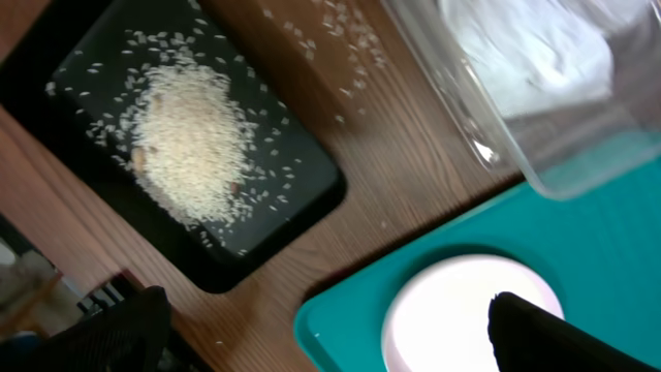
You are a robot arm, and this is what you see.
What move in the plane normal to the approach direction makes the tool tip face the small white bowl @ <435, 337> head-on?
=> 11.6 centimetres right and 24.3 centimetres down in the tool frame.
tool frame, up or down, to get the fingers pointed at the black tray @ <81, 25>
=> To aim directly at the black tray @ <81, 25>, the end effector must shift, in its own frame, up.
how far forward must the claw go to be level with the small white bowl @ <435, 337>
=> The small white bowl @ <435, 337>: 19.1 centimetres.
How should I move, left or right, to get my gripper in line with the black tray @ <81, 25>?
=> Left!
